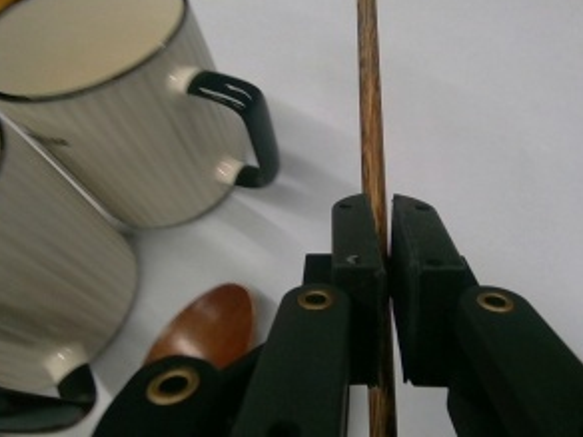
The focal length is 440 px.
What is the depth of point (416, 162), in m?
0.239
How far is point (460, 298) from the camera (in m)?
0.070
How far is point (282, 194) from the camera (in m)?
0.236
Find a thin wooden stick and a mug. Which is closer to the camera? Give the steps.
Thin wooden stick: pixel (382, 402), depth ≈ 8.6 cm
Mug: pixel (88, 60), depth ≈ 21.8 cm
Depths: 8.6 < 21.8
Answer: thin wooden stick
